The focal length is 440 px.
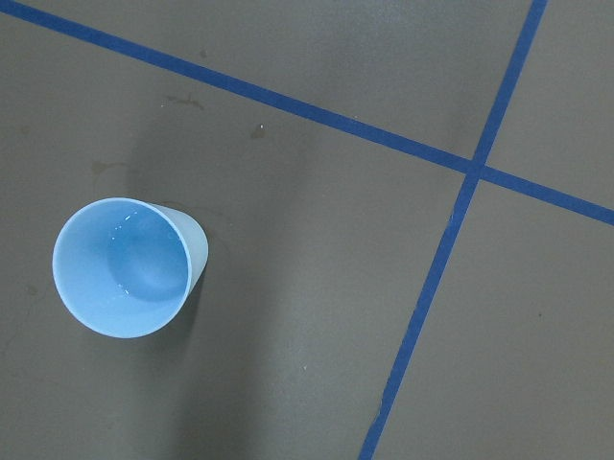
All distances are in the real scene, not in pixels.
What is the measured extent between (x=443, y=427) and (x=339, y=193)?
194mm

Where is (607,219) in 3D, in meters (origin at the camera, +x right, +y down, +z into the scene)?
(0.216, -0.006, 0.317)

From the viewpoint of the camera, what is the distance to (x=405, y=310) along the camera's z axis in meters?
0.32

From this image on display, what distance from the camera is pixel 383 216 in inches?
12.50

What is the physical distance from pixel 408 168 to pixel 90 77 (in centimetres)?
23.3

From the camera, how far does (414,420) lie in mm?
332

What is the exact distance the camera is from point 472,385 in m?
0.33

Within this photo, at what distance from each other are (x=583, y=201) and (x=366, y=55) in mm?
186

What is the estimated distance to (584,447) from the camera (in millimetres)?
333

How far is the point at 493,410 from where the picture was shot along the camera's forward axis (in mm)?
331

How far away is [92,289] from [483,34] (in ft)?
1.00

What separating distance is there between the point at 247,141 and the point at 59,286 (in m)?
0.15

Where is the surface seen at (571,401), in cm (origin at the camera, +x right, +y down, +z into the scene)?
(19.7, 12.9, 33.0)

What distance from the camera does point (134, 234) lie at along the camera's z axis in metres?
0.31

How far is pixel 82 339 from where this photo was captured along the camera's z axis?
0.33 metres

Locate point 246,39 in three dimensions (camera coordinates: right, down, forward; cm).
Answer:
(-4.2, -13.1, 30.7)

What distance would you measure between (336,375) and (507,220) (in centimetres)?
16.8

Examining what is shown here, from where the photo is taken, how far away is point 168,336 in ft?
1.08

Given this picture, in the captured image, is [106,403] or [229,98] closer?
[229,98]

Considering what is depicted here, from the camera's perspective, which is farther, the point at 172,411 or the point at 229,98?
the point at 172,411

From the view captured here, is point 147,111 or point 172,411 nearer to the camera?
point 147,111
